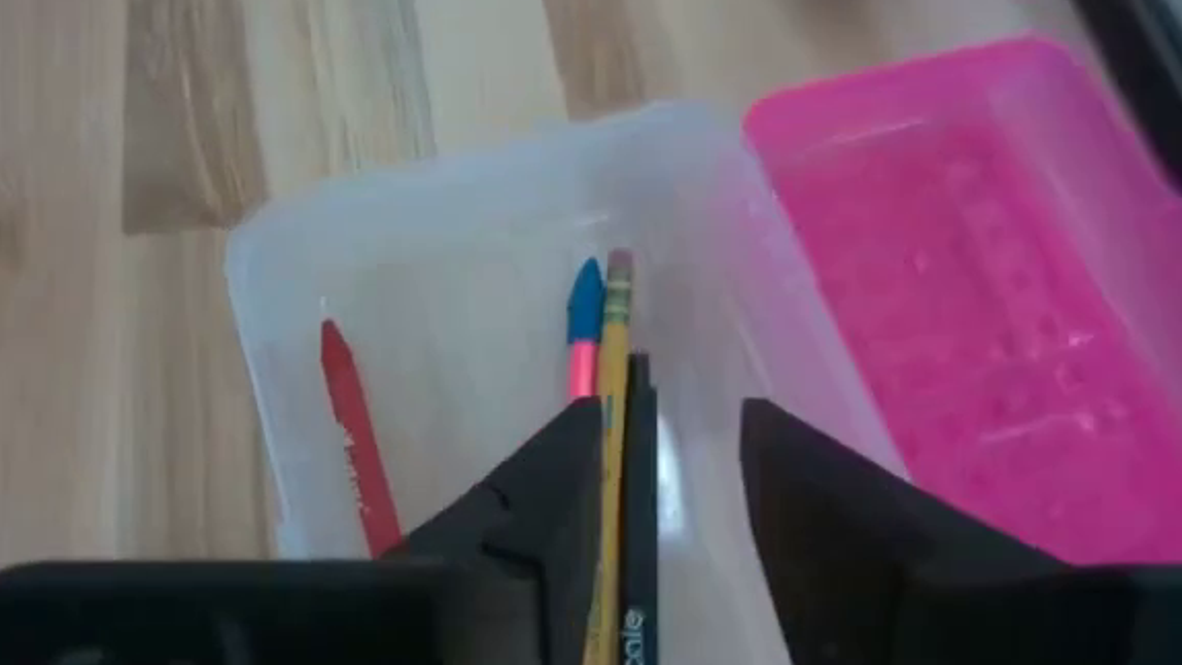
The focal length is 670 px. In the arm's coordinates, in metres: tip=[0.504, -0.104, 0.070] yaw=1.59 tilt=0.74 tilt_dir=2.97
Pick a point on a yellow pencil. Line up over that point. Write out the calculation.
Yellow pencil: pixel (614, 353)
Where the gripper would land: (607, 472)
Offset right in the picture ~ 0.002 m
Offset up in the picture ~ 0.031 m
Picture right, in the arm's axes = (cos(yaw), sin(yaw)) = (cos(1.59), sin(1.59)) = (-0.019, 1.000)
Picture up, in the arm's axes = (-sin(yaw), cos(yaw)) = (-1.000, -0.019)
Move = offset right * picture right + offset up * picture up = 0.002 * (-0.019, 1.000) + 0.031 * (-1.000, -0.019) = (-0.031, 0.001) m
Target = tip + move = (0.504, -0.104) + (-0.031, 0.001) = (0.473, -0.103) m
Distance to move = sqrt((-0.031)**2 + 0.001**2) = 0.031 m
Lined up to begin with (within 0.02 m)? 0.031 >= 0.02, so no
